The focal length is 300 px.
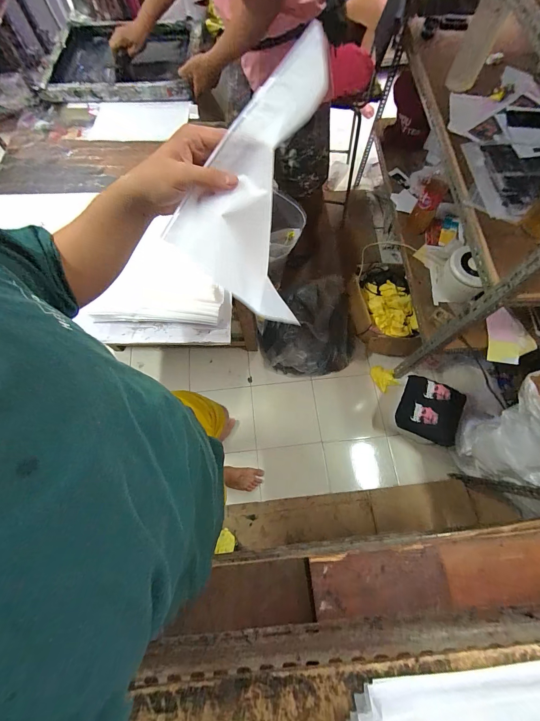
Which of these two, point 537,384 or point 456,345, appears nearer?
point 537,384

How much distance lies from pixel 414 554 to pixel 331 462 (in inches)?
27.27

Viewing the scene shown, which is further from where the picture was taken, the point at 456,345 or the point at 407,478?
the point at 407,478

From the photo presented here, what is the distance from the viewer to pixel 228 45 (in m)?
0.869

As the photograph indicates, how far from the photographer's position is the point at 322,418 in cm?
137.3

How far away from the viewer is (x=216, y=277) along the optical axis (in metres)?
0.643

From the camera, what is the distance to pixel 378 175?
1804 mm

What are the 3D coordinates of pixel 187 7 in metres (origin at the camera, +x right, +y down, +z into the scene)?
(-0.297, -1.275, 1.052)

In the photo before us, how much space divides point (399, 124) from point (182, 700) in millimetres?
1817

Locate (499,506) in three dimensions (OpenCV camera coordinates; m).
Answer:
(0.813, 0.514, 1.072)

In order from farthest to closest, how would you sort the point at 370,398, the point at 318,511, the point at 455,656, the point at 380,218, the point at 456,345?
1. the point at 380,218
2. the point at 370,398
3. the point at 318,511
4. the point at 456,345
5. the point at 455,656

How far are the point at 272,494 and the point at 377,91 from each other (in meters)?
1.792

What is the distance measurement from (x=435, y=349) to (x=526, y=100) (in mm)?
820

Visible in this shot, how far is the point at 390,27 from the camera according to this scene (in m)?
1.164

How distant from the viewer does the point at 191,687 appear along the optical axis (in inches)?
12.64

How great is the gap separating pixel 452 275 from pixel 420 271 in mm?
146

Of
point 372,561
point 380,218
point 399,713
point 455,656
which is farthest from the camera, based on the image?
point 380,218

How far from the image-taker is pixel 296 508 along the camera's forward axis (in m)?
1.221

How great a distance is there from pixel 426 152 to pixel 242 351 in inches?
47.10

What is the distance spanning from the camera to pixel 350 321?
1427 mm

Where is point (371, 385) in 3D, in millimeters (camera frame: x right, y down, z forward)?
(469, 115, 1387)

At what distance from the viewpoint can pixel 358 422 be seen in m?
1.349
